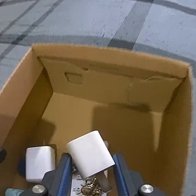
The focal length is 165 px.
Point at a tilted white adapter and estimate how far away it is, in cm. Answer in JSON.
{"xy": [90, 154], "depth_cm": 11.5}
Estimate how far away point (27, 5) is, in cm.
53.5
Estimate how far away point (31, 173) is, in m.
0.209
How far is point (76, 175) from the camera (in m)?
0.208
